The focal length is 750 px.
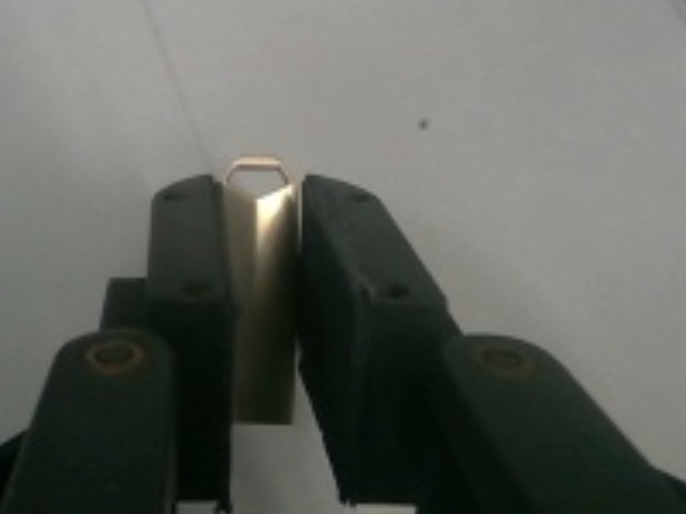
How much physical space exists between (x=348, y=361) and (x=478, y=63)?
8.3 cm

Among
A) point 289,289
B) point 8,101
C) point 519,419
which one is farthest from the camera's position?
point 8,101

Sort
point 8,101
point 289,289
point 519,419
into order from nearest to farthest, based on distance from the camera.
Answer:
1. point 519,419
2. point 289,289
3. point 8,101

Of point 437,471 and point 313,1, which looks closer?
point 437,471

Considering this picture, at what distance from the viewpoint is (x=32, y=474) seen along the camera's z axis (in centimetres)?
5.3

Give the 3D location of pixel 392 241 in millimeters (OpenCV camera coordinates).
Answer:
(5, -2, 86)

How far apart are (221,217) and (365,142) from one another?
2.14 inches

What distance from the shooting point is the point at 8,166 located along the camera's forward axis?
0.126 m

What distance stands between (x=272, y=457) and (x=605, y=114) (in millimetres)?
85

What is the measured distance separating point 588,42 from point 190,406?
10.8 cm

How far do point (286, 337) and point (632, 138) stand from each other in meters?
0.083

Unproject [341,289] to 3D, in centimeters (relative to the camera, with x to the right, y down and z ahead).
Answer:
(-0.1, 0.3, 7.9)

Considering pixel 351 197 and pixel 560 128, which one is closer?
pixel 351 197

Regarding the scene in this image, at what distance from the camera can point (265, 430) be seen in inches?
5.06

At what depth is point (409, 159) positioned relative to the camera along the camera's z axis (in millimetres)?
138

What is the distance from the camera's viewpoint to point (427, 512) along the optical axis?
0.075 metres

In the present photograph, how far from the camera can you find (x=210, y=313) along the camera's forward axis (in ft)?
0.238

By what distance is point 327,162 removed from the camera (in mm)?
135

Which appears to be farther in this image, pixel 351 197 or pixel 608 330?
pixel 608 330

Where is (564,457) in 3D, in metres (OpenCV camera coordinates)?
(0.016, 0.015, 0.062)

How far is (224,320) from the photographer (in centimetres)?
7.3

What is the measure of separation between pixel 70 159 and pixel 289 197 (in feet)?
0.185

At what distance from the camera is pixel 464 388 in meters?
0.069
